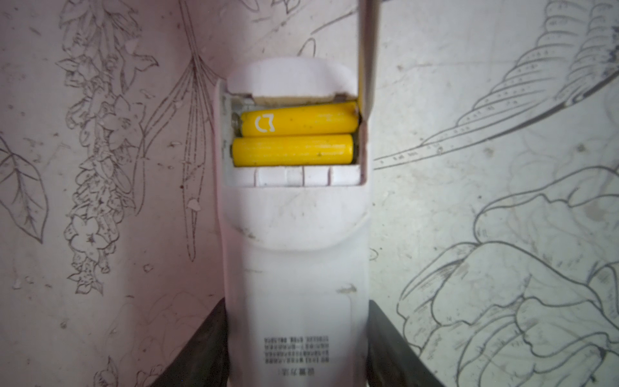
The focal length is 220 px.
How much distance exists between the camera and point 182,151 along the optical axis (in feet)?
0.315

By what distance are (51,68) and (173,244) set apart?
0.092 metres

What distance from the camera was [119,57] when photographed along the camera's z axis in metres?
0.095

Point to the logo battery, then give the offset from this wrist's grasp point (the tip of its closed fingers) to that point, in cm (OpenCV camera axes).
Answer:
(298, 122), offset (0.1, -7.3, -1.7)

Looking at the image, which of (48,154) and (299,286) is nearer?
(299,286)

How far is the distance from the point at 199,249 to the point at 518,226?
137 mm

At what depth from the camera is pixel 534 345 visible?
0.093 m

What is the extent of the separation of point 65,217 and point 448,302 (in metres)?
0.179

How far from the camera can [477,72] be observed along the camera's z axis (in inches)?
3.37

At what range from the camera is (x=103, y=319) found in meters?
0.107

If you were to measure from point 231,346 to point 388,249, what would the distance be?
6.9cm

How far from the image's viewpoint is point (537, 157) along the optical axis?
87 mm

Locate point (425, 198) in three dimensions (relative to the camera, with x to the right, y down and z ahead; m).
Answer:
(0.054, 0.004, 0.091)

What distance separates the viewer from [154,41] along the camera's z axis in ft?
0.305

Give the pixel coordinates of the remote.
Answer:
[294, 255]

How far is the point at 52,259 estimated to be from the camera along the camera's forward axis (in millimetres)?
106

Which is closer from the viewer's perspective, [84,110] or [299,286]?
[299,286]

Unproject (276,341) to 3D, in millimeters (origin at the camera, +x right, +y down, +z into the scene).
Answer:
(-7, 52, 80)
